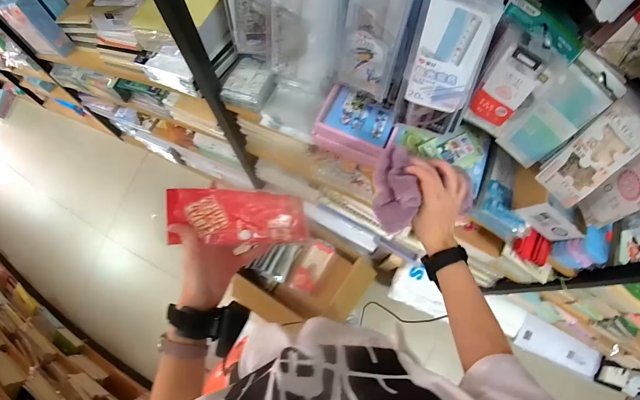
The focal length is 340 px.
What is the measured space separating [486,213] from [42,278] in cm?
210.5

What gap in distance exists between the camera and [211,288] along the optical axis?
38.3 centimetres

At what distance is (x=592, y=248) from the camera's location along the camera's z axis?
500 millimetres

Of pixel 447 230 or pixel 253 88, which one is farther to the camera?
pixel 253 88

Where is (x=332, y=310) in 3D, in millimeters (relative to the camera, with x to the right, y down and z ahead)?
(43, 388, 1142)

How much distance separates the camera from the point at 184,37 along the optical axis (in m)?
0.487

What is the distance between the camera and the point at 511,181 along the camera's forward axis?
591mm

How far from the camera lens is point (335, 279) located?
1245 mm

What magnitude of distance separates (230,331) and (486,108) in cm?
45.0

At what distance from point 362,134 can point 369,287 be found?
33.98 inches

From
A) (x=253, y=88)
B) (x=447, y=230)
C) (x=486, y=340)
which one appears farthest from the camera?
(x=253, y=88)

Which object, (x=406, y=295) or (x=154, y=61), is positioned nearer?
(x=154, y=61)

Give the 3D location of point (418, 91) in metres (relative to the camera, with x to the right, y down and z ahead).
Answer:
(0.130, -0.150, 0.430)

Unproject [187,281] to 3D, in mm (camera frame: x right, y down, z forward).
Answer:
(-155, 91, 364)

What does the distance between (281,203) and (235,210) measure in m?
0.069

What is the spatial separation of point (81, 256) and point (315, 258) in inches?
47.85

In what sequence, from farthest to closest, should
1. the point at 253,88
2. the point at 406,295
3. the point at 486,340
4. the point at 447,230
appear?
the point at 406,295 → the point at 253,88 → the point at 447,230 → the point at 486,340

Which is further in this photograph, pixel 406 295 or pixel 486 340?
pixel 406 295

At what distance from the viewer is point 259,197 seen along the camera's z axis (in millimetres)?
458

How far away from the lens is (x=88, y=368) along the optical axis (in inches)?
39.87

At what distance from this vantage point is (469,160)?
0.610 metres

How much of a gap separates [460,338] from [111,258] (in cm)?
155.9

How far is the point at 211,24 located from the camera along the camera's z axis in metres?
0.572
